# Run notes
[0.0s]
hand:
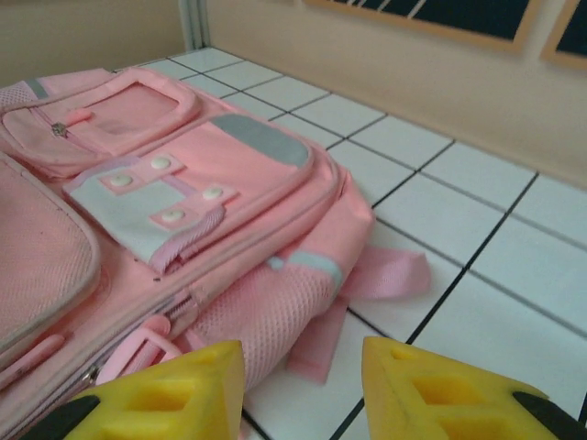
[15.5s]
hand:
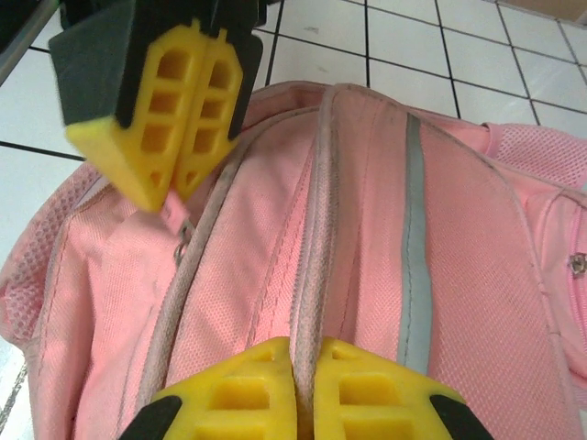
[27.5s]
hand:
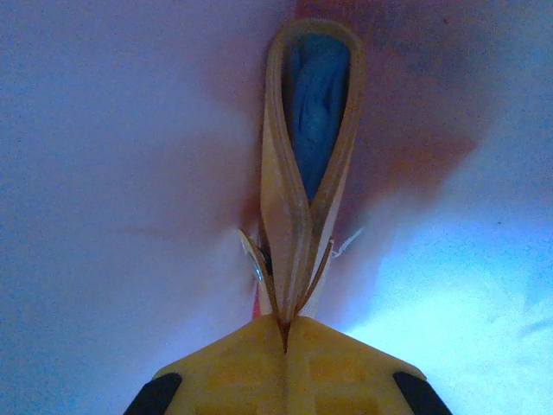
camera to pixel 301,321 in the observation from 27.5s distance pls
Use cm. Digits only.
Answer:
8.6
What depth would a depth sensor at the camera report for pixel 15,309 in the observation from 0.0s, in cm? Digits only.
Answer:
17.2
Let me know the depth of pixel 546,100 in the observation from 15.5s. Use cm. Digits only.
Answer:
42.1
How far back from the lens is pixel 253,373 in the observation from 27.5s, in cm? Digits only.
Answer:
6.8
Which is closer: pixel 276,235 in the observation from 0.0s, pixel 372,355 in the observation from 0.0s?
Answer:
pixel 372,355 in the observation from 0.0s
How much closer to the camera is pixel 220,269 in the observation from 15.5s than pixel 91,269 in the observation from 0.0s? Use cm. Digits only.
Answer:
7.2
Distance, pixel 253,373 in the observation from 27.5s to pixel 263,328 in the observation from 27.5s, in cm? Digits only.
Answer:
1.5
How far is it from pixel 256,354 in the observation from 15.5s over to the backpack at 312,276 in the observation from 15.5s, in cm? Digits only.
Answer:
2.2
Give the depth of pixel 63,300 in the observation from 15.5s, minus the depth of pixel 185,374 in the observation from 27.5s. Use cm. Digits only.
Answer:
7.1
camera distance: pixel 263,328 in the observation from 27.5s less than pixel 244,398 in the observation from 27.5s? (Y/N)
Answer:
N
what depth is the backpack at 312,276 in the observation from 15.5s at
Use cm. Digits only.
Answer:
8.8
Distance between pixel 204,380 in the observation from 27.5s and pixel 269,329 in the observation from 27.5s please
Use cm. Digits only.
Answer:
2.3
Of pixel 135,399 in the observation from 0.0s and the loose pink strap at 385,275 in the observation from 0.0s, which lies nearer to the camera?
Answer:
pixel 135,399 in the observation from 0.0s
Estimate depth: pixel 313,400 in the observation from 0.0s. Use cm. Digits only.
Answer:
21.3
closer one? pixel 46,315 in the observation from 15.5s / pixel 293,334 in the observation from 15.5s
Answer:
pixel 293,334 in the observation from 15.5s
